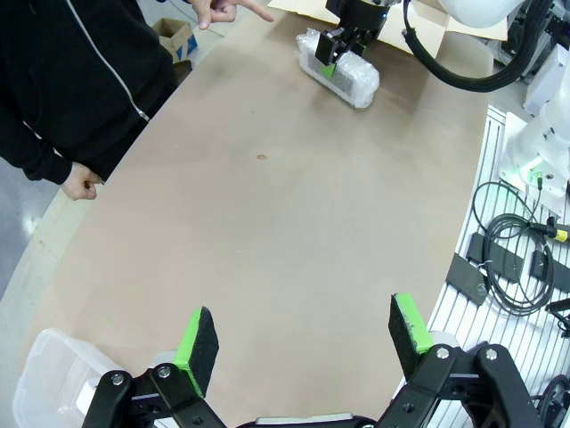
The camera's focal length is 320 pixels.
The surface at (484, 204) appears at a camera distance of 0.652 meters.
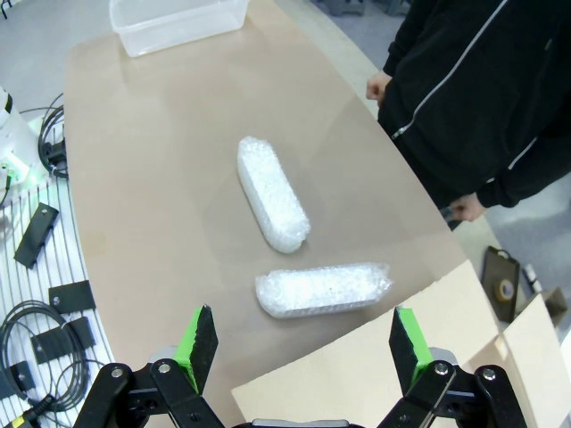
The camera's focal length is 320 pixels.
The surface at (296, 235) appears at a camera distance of 0.434 meters.
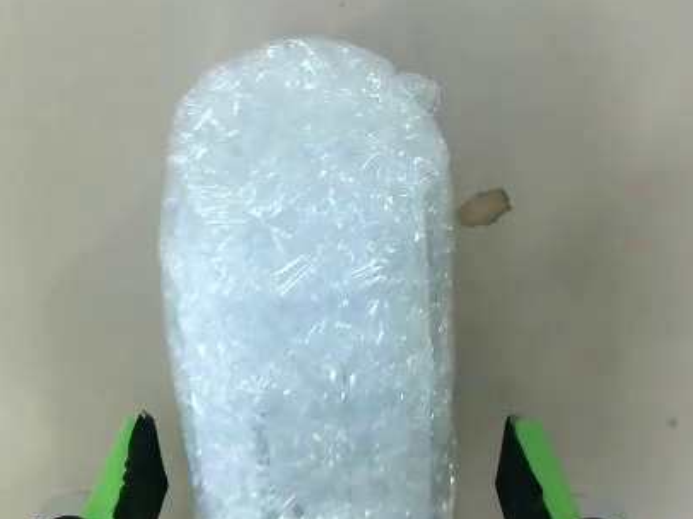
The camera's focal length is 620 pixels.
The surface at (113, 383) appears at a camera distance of 0.197 meters.
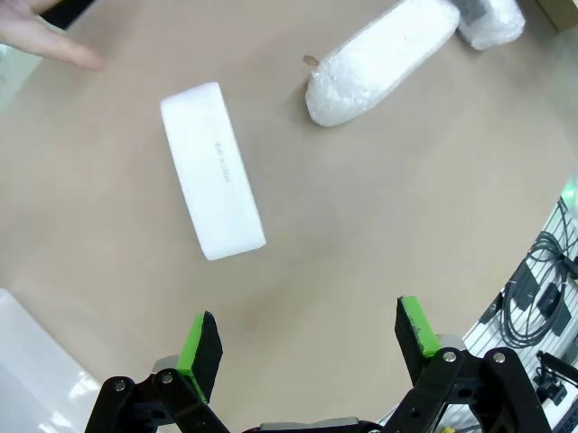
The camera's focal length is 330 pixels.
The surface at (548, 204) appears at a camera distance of 0.349 meters.
